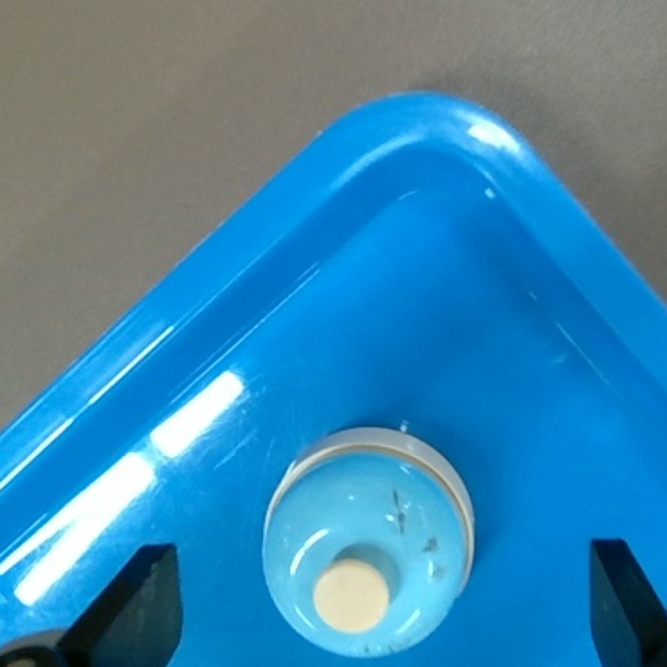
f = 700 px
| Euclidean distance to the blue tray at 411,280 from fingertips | 8.3 cm |
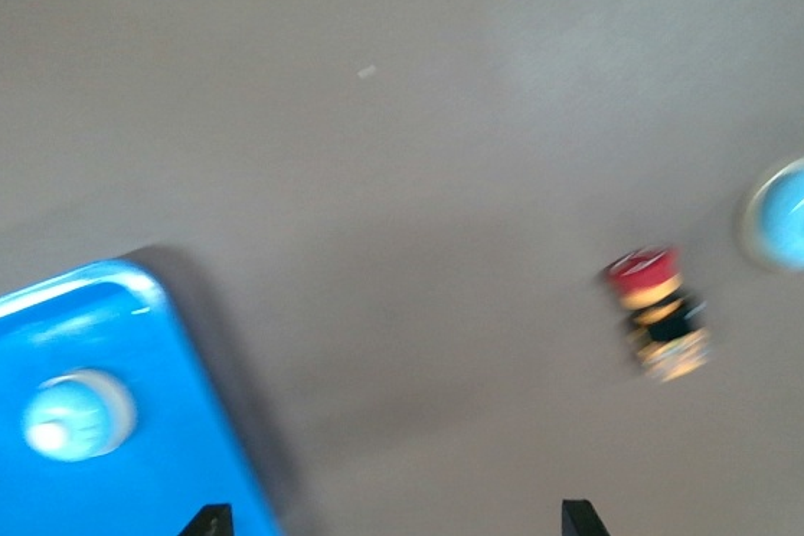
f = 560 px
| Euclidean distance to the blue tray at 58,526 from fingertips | 41.0 cm |
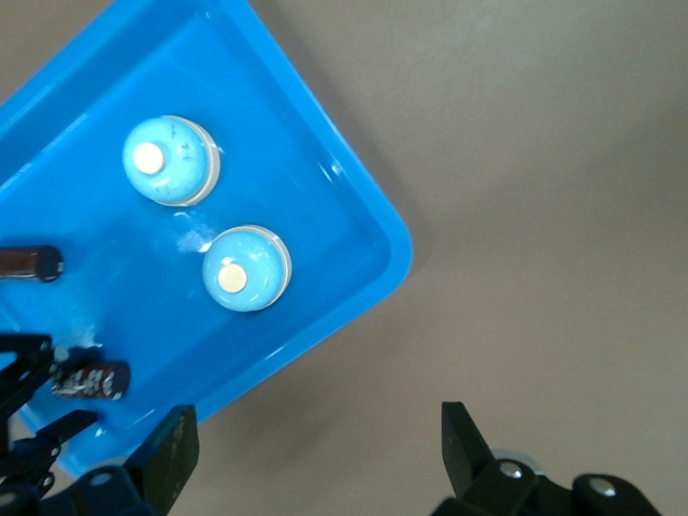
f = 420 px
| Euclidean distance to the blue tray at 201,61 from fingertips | 26.5 cm |
